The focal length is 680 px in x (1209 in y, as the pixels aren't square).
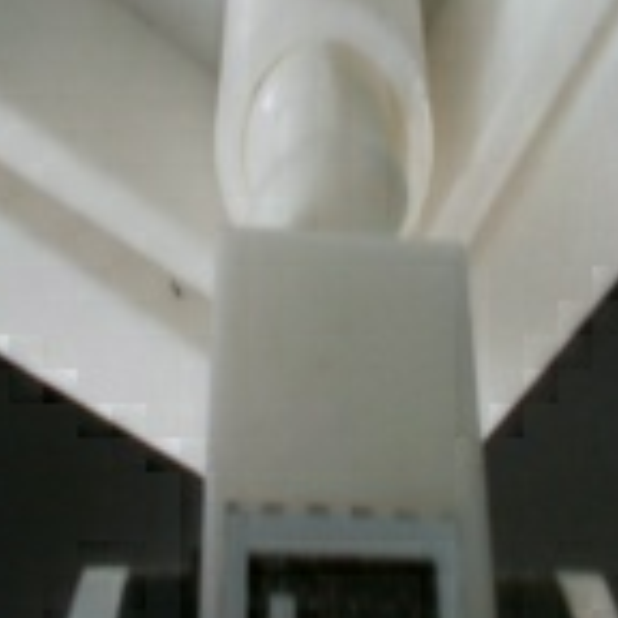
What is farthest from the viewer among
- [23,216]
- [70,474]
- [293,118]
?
[70,474]

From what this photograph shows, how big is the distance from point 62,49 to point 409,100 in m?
0.060

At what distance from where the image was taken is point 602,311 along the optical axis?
0.520 ft

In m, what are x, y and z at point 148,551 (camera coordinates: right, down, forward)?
(-0.049, 0.042, 0.207)

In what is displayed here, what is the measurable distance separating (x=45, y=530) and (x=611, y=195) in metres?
0.165

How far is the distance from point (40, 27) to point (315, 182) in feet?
0.185

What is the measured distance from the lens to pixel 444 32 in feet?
0.397

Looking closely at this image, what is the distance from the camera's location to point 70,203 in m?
0.110

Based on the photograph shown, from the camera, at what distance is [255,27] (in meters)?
0.088

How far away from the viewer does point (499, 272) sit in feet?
0.378

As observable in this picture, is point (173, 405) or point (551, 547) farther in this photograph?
point (551, 547)

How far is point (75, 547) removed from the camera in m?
0.207

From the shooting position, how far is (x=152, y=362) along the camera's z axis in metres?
0.124

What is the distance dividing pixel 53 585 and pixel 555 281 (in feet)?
0.551

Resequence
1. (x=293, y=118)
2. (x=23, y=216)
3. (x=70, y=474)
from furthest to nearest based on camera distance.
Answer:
(x=70, y=474), (x=23, y=216), (x=293, y=118)

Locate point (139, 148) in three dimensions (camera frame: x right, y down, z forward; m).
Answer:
(-0.029, -0.015, 0.114)

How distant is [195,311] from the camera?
121mm

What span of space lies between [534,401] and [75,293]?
0.113 m

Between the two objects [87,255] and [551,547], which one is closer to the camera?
[87,255]

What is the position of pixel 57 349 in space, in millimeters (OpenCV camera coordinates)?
(-46, 4, 122)

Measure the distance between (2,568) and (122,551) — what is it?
0.040 metres

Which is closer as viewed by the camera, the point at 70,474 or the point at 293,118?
the point at 293,118

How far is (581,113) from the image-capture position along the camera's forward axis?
0.101 meters
